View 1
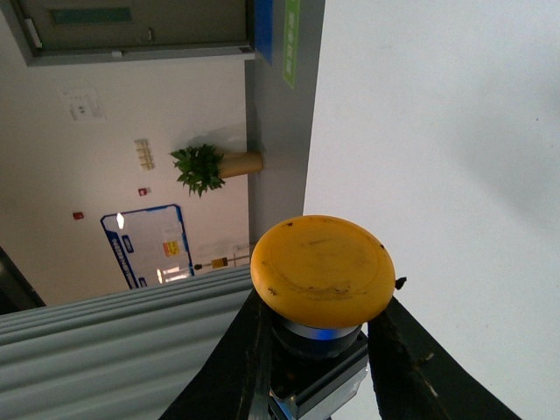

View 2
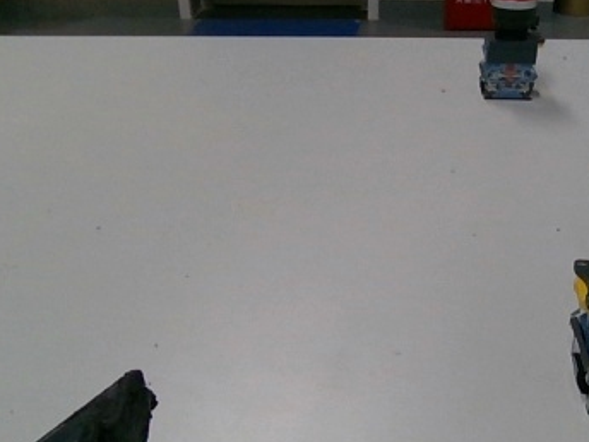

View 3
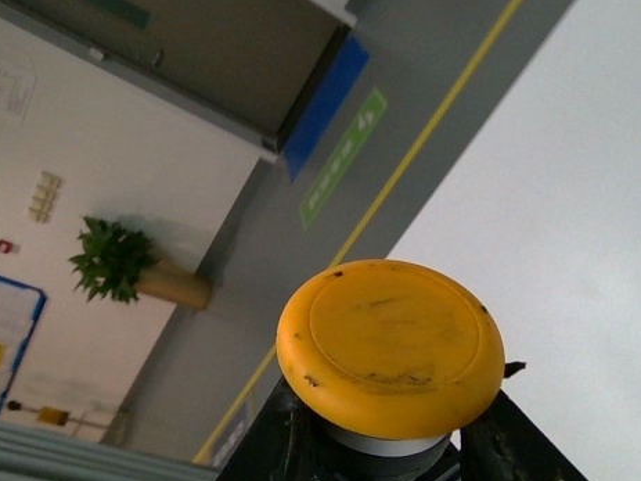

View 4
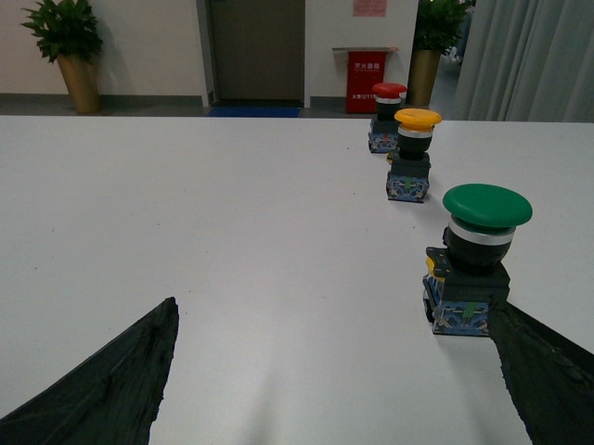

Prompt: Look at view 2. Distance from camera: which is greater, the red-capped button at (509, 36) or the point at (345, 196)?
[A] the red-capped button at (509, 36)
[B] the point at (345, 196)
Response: [A]

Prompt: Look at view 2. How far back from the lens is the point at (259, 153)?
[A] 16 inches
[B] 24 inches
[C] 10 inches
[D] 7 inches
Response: [A]

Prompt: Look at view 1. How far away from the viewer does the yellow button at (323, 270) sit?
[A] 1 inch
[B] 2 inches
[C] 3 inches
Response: [C]

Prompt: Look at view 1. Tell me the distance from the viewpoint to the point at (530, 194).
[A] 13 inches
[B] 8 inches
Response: [B]

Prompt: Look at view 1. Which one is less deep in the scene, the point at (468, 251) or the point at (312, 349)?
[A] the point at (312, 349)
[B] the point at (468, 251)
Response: [A]

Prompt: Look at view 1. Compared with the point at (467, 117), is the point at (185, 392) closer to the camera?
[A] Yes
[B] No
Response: [A]

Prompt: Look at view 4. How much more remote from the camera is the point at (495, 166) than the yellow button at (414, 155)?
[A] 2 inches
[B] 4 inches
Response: [B]

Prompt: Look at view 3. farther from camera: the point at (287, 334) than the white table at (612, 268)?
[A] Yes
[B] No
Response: [B]

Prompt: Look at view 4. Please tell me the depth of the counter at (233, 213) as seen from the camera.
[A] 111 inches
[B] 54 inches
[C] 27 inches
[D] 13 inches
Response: [D]

